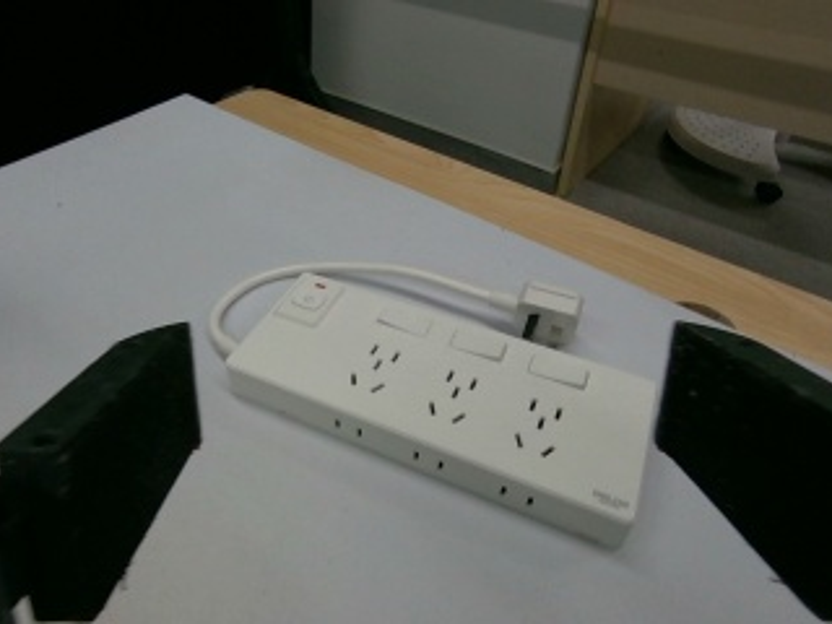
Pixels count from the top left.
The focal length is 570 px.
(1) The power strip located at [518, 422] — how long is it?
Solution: 0.211 m
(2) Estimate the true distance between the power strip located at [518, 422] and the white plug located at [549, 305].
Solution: 0.081 m
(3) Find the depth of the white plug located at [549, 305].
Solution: 0.321 m
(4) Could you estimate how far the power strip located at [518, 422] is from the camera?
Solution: 0.273 m
